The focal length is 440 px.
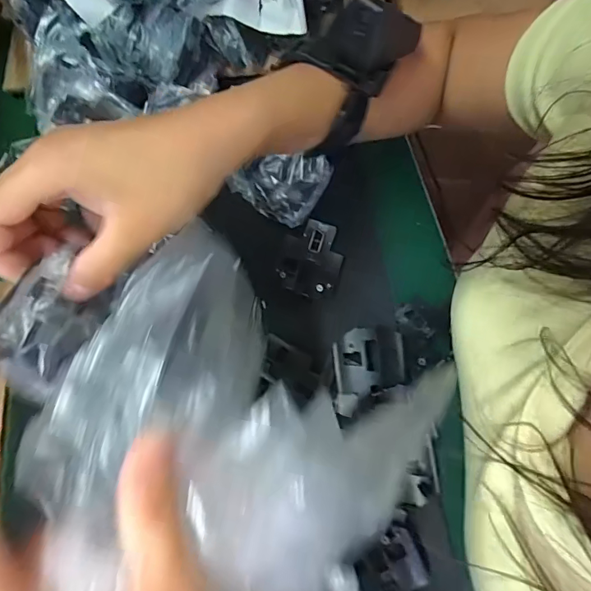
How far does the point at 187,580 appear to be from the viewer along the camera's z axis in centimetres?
15.3

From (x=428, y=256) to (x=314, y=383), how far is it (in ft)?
0.489

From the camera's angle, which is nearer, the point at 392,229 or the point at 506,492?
the point at 506,492

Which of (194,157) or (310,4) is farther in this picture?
(310,4)

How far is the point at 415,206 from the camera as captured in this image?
1.320 feet

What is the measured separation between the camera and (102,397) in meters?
0.195

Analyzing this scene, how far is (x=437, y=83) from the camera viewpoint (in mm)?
310

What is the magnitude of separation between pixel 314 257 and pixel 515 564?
0.792 ft

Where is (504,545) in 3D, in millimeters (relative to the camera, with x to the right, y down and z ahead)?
(98, 116, 215)

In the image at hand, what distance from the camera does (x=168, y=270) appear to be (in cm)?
20.8

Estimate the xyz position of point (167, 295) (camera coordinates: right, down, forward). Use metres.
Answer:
(-0.058, -0.001, 0.204)

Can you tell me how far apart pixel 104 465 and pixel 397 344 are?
0.736ft

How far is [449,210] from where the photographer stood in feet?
2.723

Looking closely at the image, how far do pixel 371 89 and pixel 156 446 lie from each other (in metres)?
0.217

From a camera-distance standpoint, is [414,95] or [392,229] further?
[392,229]

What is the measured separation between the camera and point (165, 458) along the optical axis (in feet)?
0.541

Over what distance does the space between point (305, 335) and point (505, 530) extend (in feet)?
0.606

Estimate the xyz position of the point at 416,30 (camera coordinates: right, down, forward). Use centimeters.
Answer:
(7.3, -15.9, 25.2)

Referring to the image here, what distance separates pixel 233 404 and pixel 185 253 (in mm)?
75

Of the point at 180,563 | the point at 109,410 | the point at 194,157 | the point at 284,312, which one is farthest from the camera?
the point at 284,312

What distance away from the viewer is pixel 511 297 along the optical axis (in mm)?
232

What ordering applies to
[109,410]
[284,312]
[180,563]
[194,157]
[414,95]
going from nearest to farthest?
1. [180,563]
2. [109,410]
3. [194,157]
4. [414,95]
5. [284,312]

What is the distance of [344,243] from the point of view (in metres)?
0.379
